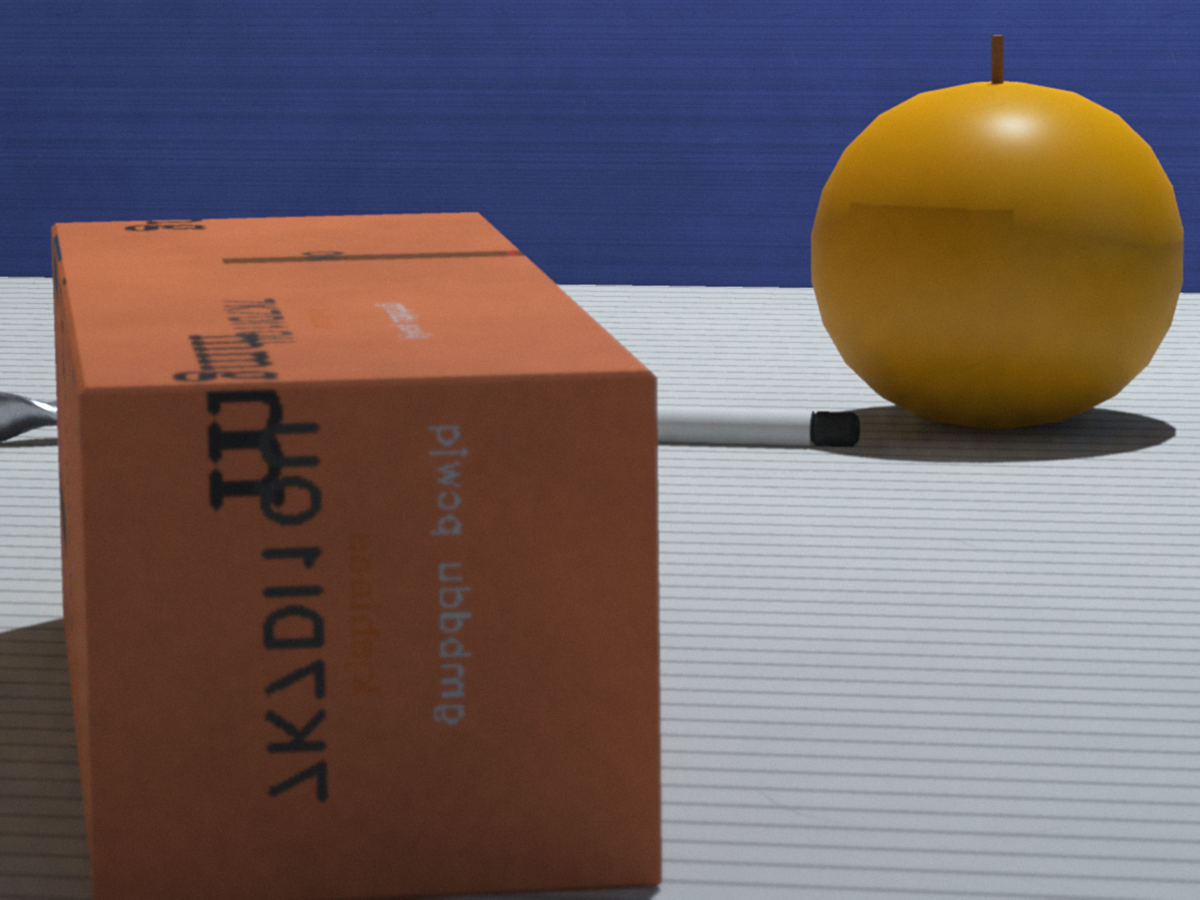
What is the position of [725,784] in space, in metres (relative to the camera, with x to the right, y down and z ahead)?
(0.018, 0.047, 0.640)

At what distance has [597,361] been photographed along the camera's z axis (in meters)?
0.581

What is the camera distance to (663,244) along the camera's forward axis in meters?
1.573

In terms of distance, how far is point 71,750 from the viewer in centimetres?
66.7

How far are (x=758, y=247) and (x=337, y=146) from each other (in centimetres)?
15.4

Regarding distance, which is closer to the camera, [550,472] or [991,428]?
[550,472]

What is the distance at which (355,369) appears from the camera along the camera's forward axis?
1.891 feet

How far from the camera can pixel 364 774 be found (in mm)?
575

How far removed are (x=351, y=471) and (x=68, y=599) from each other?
5.71 inches

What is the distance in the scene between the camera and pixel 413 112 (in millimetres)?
1584

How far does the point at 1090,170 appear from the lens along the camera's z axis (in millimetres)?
932

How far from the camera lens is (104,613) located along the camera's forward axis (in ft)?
1.860

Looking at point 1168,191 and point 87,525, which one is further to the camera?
point 1168,191

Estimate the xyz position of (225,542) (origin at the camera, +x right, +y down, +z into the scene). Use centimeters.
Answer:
(-4.7, 1.2, 56.8)

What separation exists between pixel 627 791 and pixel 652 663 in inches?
0.67

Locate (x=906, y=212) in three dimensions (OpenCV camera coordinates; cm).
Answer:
(6.3, -4.9, 93.2)

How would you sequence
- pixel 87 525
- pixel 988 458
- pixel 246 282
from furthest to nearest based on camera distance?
pixel 988 458
pixel 246 282
pixel 87 525

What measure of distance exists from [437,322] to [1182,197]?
3.083 feet

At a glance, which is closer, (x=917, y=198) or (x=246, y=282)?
(x=246, y=282)

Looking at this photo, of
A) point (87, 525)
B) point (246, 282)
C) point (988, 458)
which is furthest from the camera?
point (988, 458)

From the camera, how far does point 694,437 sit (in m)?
0.946

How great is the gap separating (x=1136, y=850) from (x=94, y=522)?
145 mm

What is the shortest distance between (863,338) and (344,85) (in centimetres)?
66.7
